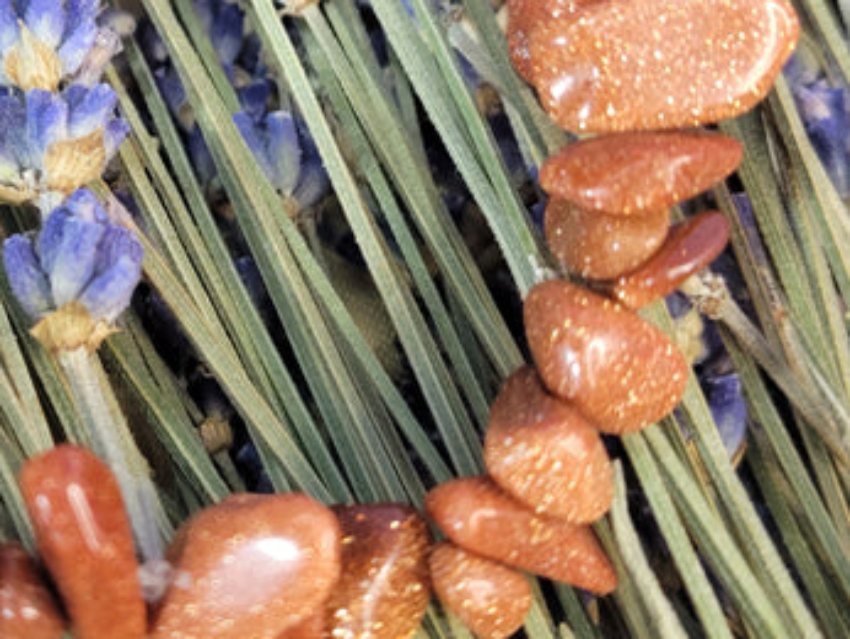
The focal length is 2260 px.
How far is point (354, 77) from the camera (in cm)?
14.9
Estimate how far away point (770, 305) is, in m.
0.142
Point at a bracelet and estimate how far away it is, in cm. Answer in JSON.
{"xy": [249, 554], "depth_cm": 12.4}
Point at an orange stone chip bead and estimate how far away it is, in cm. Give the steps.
Pixel: (662, 57)
Endpoints: (531, 82), (799, 30)
Span in pixels = sqrt((799 - 531)**2 + (82 - 30)**2) = 273 px
Real span ~ 1.6 cm
Distance from the camera = focal length * real span / span in pixels = 2260 * 1.6 / 273 = 13.2 cm
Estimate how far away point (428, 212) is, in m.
0.145
